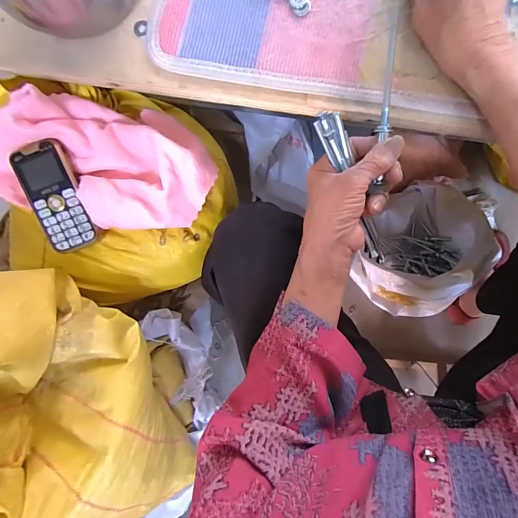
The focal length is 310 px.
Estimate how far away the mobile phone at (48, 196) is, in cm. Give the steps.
Edges: (30, 144), (81, 247)
Physical span across the view ≈ 13.6 cm
Apparent span = √((81 − 30)² + (247 − 144)²) = 115 px
Distance = focal length × physical span ÷ apparent span = 310 × 13.6 ÷ 115 = 36.7 cm
